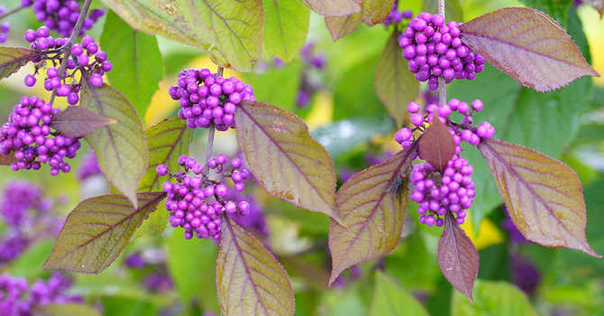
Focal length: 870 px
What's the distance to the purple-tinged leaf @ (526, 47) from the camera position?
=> Close to 30.2 centimeters.
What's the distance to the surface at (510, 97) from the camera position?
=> Close to 42.2 centimeters.
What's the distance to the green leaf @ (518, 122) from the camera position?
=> Close to 41.8 centimeters.
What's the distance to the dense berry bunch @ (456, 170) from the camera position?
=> Close to 28.5 centimeters.
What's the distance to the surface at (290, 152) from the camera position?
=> Close to 29.4 centimeters.
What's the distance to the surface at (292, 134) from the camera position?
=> Close to 29.5 centimeters.
